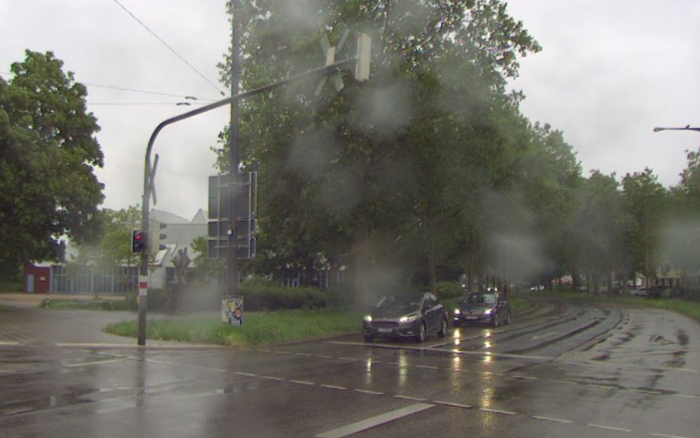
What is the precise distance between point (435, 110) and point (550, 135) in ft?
153

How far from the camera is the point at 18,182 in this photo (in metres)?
36.5

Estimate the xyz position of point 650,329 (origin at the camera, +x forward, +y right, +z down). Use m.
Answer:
(7.72, 2.90, 1.04)

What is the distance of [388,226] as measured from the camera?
45.7 m

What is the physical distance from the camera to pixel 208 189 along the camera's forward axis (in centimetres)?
2430

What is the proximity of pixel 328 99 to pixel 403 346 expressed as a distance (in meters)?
8.85

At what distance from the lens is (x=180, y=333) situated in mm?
21325

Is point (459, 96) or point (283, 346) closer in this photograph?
point (283, 346)

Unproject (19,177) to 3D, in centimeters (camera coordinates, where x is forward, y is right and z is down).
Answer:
(3563, -1607, -196)

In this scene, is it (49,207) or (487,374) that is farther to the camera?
(49,207)

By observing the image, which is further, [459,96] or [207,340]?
[459,96]

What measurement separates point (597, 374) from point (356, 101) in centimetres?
2006

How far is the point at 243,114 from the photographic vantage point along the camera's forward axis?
2765cm

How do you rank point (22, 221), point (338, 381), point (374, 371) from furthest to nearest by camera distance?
point (22, 221) > point (374, 371) > point (338, 381)

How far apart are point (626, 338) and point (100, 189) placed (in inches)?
1451

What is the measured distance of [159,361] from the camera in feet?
60.6

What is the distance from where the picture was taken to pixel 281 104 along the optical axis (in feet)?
84.4

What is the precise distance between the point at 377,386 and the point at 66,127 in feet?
80.5

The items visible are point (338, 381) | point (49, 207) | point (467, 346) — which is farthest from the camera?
point (49, 207)

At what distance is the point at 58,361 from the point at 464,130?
21.7 meters

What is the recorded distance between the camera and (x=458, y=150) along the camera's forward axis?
31.5 meters

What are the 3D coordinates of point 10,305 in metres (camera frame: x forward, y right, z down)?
(34.53, -16.13, 3.90)

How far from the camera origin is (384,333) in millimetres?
22185
